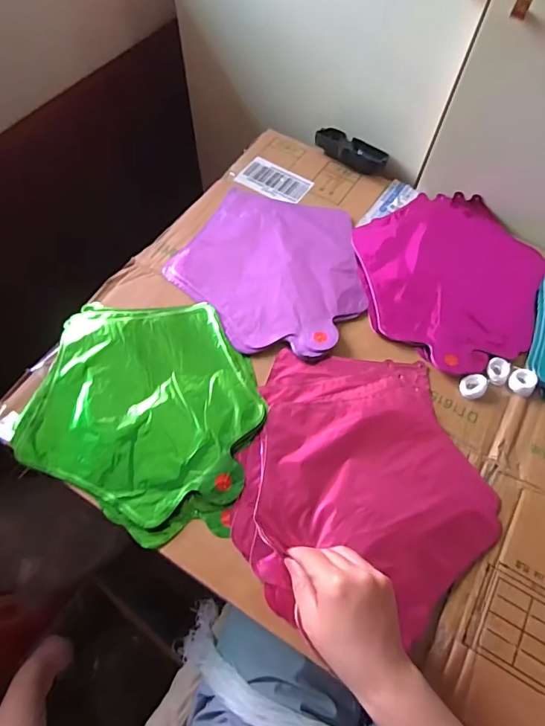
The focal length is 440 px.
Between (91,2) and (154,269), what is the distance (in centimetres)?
58.9

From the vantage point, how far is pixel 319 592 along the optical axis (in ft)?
1.099

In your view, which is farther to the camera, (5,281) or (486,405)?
(5,281)

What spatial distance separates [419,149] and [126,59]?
0.581 meters

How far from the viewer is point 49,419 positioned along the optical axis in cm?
45.9

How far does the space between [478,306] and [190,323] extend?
0.346 metres

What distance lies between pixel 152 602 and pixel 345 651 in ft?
2.197

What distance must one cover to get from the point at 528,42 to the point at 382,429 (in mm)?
426

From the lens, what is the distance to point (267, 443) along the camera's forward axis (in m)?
0.452

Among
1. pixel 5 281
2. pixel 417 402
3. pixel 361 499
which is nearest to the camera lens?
pixel 361 499

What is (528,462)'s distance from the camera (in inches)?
18.37

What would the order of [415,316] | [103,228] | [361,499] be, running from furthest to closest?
[103,228]
[415,316]
[361,499]

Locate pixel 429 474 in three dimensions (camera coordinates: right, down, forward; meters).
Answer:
(0.158, 0.112, 0.442)

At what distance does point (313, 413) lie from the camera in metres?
0.468

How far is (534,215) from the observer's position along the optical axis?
0.620 m

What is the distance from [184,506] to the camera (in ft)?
1.429

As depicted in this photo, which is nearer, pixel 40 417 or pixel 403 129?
pixel 40 417

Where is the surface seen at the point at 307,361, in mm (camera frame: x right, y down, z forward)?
(39, -1, 502)

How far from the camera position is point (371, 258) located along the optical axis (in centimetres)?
57.6

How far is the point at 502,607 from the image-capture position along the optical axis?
410mm

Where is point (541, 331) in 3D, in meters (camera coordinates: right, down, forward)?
(0.325, -0.038, 0.533)

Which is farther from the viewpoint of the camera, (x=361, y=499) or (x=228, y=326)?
(x=228, y=326)

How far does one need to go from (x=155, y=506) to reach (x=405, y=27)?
65.1 centimetres
